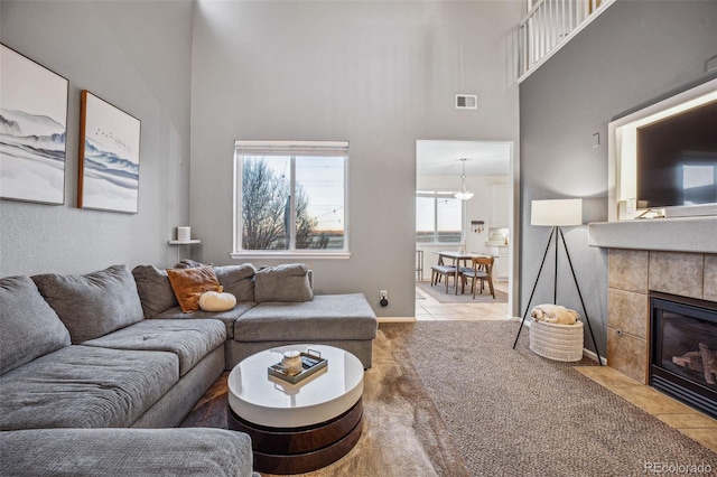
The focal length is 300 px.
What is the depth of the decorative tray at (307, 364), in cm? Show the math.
Edges: (270, 376), (320, 352)
Physical size ≈ 30.0 cm
Size in the image = √((320 - 270)² + (376 - 352)²) = 55 px
Distance = focal length × physical size / size in the image = 300 × 30.0 / 55 = 163.6 cm
